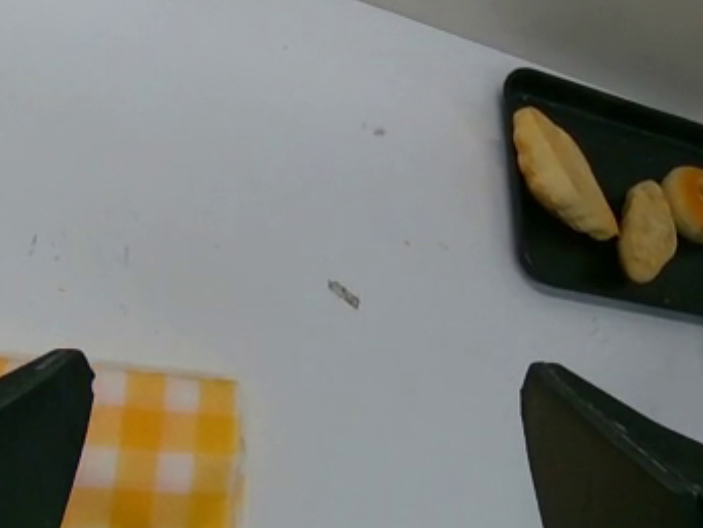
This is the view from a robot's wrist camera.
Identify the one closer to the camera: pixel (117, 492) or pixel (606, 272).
Pixel (117, 492).
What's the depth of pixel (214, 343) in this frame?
58.0 centimeters.
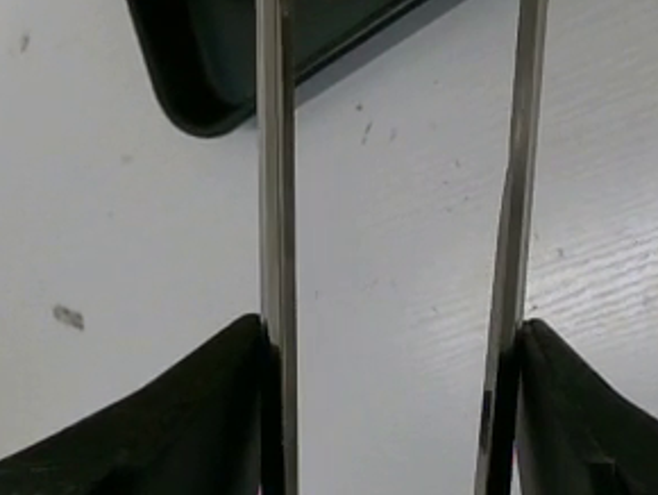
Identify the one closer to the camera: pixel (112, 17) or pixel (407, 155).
Pixel (407, 155).
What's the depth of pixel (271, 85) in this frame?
40.4 centimeters.
